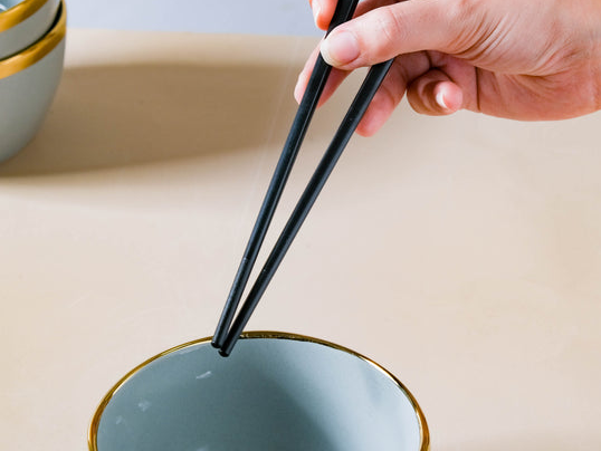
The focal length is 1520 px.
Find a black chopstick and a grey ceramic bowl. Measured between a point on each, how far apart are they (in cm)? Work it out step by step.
Black chopstick: pixel (320, 66), depth: about 63.8 cm
Grey ceramic bowl: pixel (259, 403), depth: about 58.6 cm
Gap across the image: about 13.4 cm
Depth gap = 63.8 - 58.6 = 5.2 cm
Total distance = sqrt(gap across the image^2 + depth gap^2) = sqrt(13.4^2 + 5.2^2) = 14.4 cm
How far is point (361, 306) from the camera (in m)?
0.70
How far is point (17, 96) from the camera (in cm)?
75.1
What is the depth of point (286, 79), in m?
0.86
